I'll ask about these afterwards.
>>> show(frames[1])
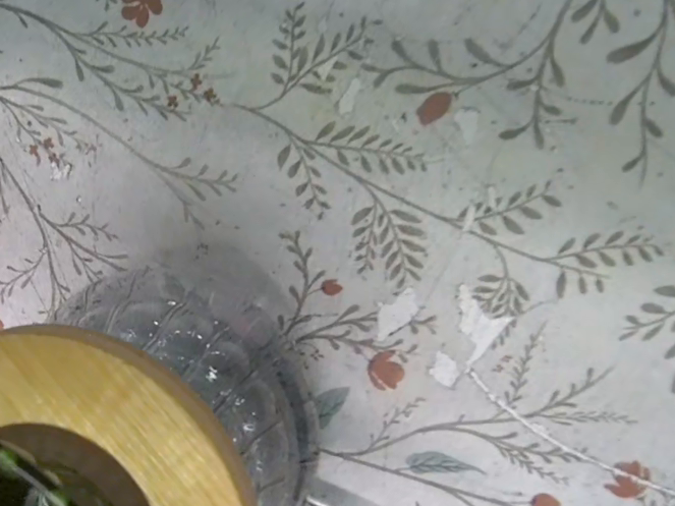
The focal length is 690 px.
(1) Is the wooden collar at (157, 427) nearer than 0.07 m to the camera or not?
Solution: no
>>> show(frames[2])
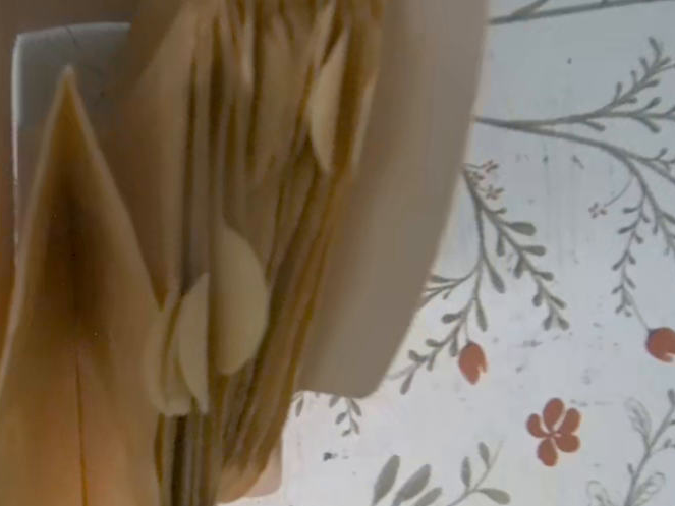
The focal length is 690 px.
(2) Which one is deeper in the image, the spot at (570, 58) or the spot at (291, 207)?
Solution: spot at (570, 58)
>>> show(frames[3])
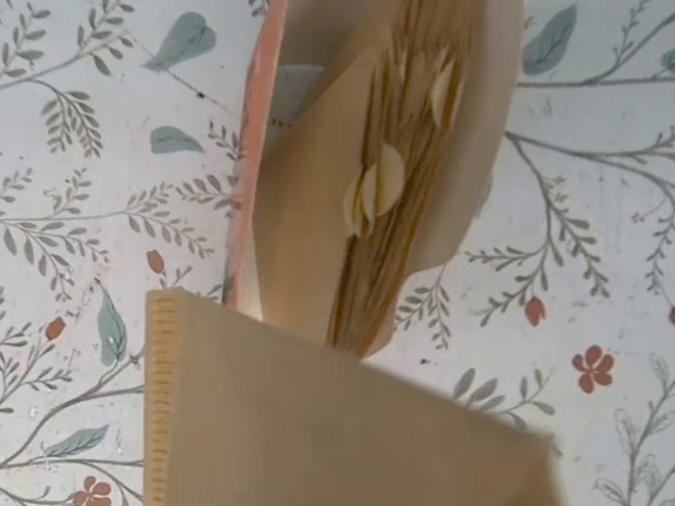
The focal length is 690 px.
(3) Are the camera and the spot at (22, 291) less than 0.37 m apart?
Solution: yes
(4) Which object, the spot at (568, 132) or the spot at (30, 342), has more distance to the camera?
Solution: spot at (568, 132)
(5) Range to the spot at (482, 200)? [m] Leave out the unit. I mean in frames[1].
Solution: 0.242
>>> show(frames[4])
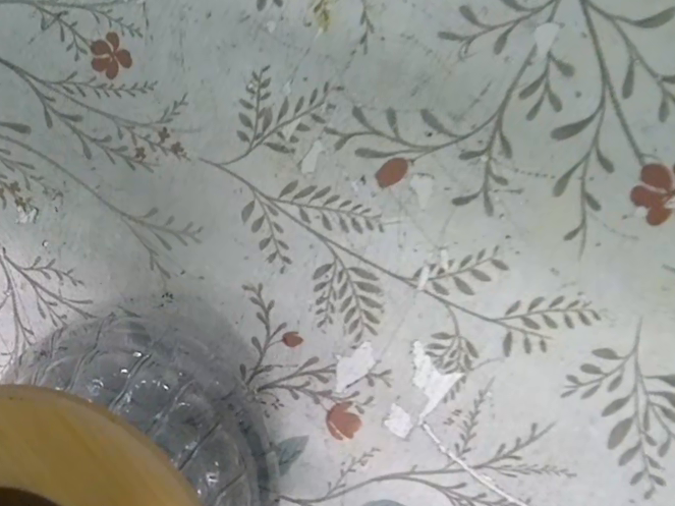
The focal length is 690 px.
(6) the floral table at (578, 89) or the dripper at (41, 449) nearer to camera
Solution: dripper
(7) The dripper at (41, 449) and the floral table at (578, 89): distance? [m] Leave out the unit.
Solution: 0.191
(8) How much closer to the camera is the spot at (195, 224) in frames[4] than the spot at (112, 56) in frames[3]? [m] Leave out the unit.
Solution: 0.053
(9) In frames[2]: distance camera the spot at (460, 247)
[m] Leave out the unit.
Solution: 0.210
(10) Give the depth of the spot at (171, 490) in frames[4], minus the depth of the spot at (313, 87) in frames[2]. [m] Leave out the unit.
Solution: 0.048
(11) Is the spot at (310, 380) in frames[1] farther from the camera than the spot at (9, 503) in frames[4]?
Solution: yes
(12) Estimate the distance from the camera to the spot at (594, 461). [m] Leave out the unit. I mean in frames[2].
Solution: 0.219
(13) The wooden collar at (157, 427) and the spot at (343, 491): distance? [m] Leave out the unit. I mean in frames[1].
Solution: 0.127
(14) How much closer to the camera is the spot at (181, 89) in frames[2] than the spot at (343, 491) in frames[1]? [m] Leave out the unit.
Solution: 0.164
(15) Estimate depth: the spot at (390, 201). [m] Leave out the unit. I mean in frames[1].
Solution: 0.242
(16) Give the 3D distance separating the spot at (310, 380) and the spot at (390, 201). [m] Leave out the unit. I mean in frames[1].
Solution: 0.062
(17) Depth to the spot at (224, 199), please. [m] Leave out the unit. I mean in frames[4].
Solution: 0.241
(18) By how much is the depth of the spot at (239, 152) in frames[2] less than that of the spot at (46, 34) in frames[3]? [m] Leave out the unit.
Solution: 0.201
